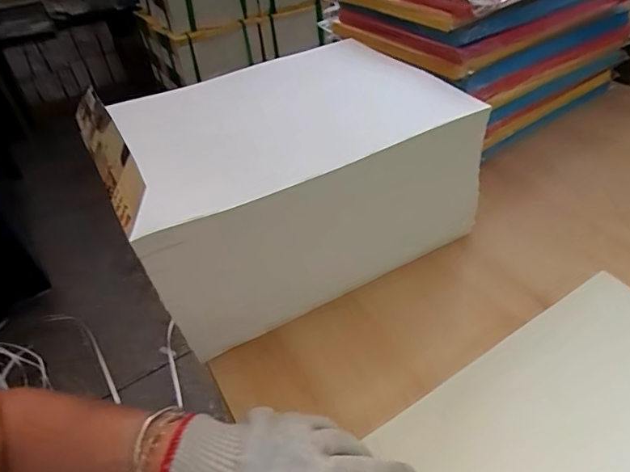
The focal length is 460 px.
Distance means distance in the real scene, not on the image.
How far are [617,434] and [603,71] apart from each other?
642mm

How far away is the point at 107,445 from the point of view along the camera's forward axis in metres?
0.34

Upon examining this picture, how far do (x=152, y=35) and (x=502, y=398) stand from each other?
2238 mm

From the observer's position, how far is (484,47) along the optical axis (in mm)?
599

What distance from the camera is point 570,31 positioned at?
0.67 metres

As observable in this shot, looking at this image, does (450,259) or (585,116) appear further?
(585,116)

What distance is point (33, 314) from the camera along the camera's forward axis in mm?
1486

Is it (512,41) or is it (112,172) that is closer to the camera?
(112,172)

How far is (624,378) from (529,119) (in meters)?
0.43

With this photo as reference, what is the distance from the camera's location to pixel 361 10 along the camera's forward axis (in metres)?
0.71

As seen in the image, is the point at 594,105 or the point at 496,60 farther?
the point at 594,105

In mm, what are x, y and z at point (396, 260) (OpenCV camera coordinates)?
(97, 29, 545)

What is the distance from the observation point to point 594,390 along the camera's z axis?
421 mm

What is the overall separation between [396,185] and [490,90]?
262 millimetres

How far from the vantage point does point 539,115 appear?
72.6cm

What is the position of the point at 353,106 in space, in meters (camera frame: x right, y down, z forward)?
(0.057, -0.191, 0.671)

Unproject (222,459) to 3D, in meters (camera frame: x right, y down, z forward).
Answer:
(-0.065, 0.157, 0.321)

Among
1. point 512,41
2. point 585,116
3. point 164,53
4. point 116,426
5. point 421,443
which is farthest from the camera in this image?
point 164,53

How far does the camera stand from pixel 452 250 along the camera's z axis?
1.886 ft

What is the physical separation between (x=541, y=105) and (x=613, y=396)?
464mm

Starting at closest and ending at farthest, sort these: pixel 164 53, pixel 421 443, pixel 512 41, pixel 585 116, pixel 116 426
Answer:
pixel 116 426, pixel 421 443, pixel 512 41, pixel 585 116, pixel 164 53

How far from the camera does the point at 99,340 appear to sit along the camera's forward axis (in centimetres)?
148.1

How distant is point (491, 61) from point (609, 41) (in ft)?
0.87
